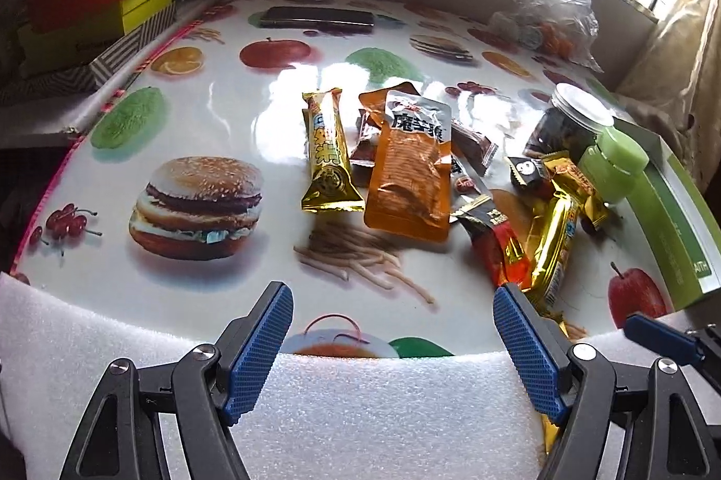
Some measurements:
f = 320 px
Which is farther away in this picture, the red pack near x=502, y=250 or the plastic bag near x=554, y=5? plastic bag
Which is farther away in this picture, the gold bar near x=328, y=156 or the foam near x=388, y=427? gold bar
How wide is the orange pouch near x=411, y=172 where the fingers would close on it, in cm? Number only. 5.1
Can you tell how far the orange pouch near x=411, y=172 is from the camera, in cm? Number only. 20.6
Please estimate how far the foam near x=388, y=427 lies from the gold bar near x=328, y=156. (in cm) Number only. 15.4
